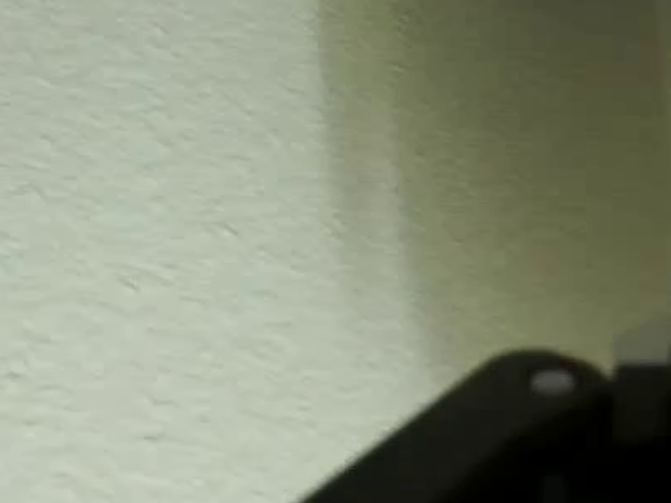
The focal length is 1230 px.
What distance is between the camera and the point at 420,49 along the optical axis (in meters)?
0.764

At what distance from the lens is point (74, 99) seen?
58.5 cm

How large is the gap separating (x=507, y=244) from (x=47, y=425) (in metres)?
0.315

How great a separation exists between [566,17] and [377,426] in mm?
404

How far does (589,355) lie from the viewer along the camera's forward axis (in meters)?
0.741

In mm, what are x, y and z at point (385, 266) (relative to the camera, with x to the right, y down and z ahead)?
(27, 8, 665)

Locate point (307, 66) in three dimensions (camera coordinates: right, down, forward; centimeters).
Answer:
(-1.5, -10.3, 69.2)

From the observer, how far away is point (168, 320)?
1.853 ft

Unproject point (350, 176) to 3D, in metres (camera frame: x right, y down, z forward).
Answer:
(0.009, -0.041, 0.678)

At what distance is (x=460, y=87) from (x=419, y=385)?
217mm

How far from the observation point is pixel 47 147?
0.565 metres

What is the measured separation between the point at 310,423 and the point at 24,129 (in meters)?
0.180

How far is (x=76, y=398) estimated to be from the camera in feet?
1.717

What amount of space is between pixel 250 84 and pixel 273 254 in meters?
0.098

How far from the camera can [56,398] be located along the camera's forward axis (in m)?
0.519

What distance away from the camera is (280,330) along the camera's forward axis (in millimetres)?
602

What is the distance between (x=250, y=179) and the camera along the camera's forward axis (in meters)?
0.631

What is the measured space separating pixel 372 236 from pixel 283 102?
85mm
